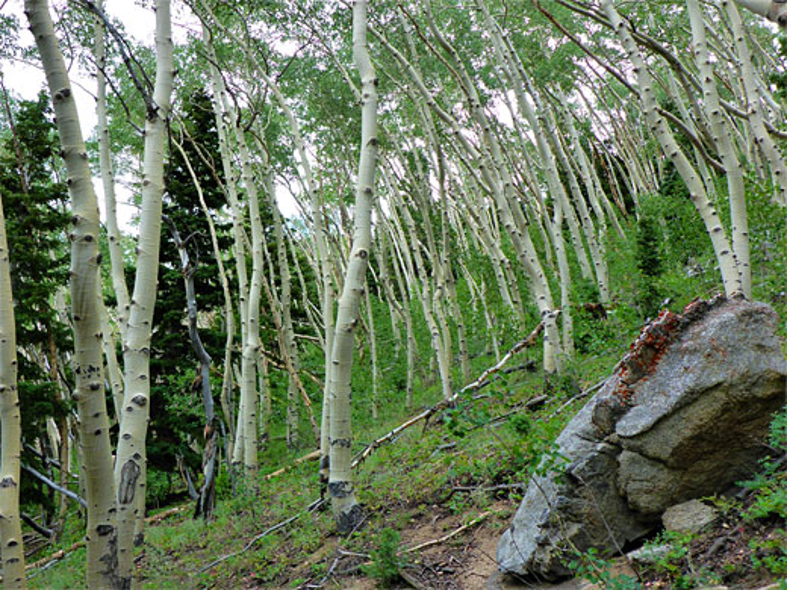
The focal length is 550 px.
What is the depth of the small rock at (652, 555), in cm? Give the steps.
Endpoints: (627, 553), (670, 552)
Real size ≈ 25.7 cm
Apparent size = √((670 − 627)² + (553 − 552)²) = 43 px
Depth = focal length × real size / apparent size = 550 × 25.7 / 43 = 328.7 cm
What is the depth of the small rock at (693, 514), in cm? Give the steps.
Endpoints: (663, 526), (715, 509)
Real size ≈ 33.9 cm
Apparent size = √((715 − 663)² + (526 − 509)²) = 55 px
Depth = focal length × real size / apparent size = 550 × 33.9 / 55 = 339.0 cm
